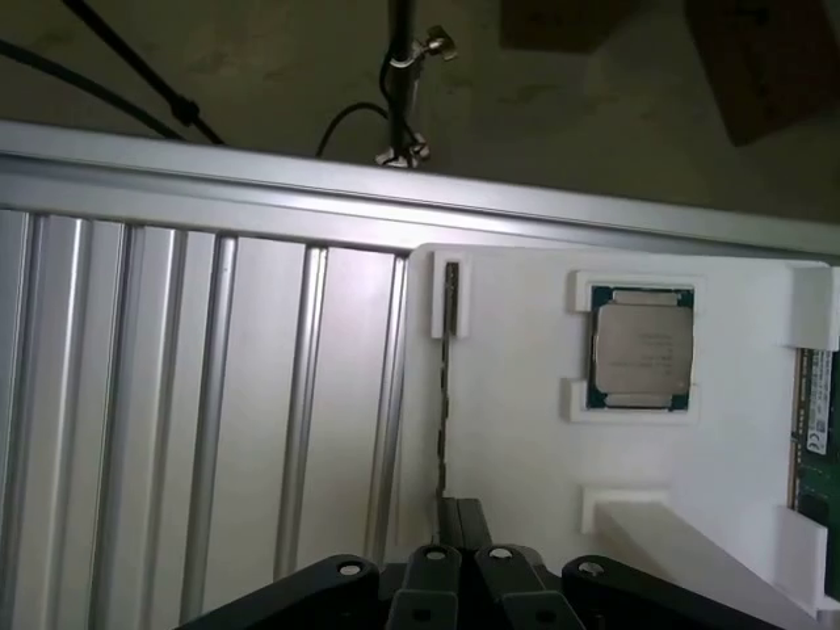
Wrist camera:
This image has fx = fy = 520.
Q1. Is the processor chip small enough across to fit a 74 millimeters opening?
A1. yep

